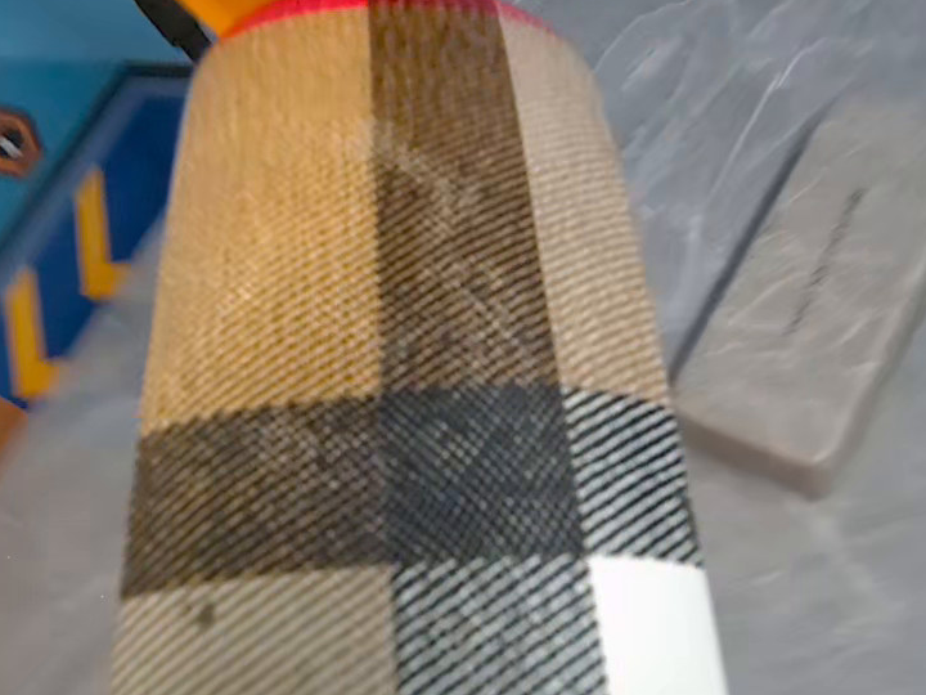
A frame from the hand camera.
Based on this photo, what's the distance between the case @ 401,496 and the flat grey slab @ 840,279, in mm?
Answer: ~345 mm
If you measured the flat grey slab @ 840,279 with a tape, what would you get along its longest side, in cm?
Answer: ~18.4 cm
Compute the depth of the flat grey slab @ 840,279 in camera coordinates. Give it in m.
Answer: ~0.366 m
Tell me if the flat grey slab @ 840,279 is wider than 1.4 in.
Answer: Yes
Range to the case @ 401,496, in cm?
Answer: ~7.2 cm
